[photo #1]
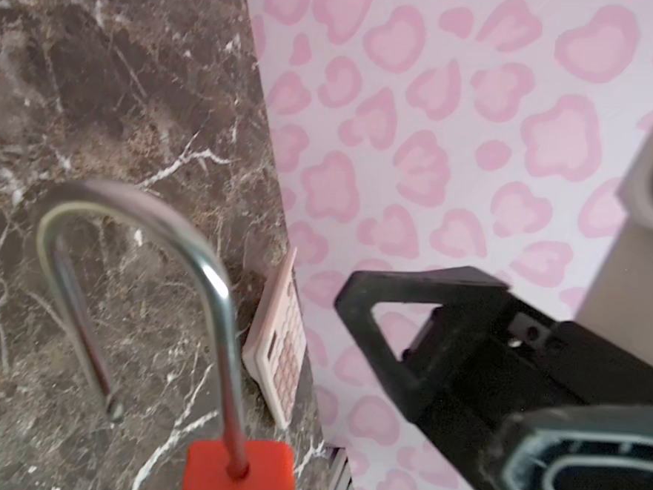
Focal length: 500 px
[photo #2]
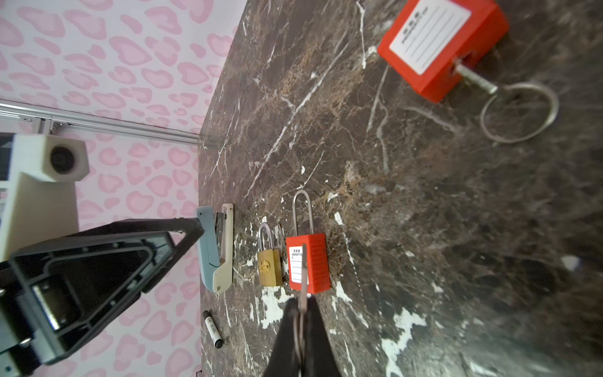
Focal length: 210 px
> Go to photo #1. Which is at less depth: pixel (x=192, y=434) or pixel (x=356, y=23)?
pixel (x=192, y=434)
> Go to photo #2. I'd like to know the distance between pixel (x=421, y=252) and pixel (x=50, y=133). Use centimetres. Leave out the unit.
92.1
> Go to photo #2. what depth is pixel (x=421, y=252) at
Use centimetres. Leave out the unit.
12.4
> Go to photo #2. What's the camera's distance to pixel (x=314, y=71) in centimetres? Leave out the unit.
21.4
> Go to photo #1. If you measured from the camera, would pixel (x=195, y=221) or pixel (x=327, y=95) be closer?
pixel (x=195, y=221)
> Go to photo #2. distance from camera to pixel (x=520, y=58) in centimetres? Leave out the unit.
9.3
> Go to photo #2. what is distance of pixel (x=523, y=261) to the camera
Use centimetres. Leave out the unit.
9.0
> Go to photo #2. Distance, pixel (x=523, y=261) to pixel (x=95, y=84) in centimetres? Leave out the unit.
83.5
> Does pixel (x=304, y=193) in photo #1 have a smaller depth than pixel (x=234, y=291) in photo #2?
No
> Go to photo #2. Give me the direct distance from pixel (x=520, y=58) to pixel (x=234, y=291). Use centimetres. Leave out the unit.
44.0
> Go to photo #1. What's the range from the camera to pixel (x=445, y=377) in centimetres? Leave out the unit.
21.8
